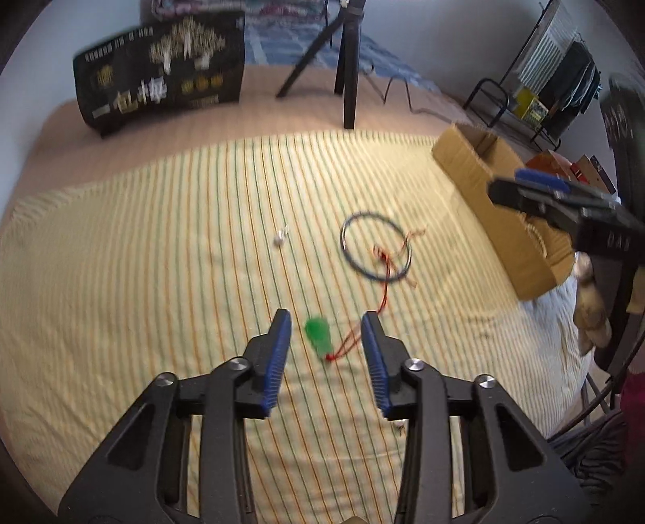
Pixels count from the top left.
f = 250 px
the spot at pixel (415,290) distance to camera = 8 in
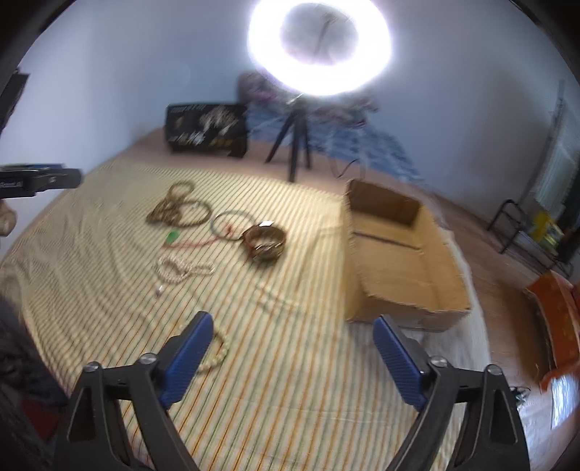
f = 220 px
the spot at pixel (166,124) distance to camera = 18 in
